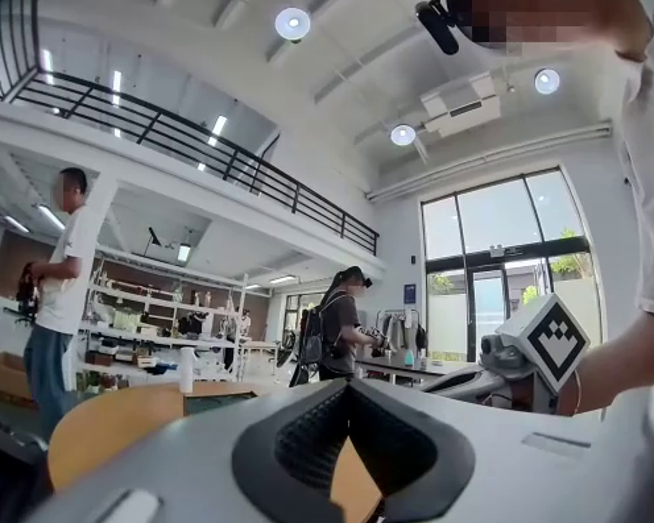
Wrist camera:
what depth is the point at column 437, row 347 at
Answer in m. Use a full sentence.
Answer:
From the lens, the point at column 437, row 347 is about 3.60m away.
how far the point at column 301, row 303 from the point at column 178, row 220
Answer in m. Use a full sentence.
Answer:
The estimated distance from the point at column 178, row 220 to the point at column 301, row 303 is 4.27m.
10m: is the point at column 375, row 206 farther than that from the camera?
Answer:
No
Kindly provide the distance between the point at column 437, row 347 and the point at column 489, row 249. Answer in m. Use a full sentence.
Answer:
A string stretched from the point at column 437, row 347 to the point at column 489, row 249 would measure 2.37m.
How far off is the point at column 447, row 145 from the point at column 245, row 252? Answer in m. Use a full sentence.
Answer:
The distance separating the point at column 245, row 252 and the point at column 447, row 145 is roughly 5.30m.
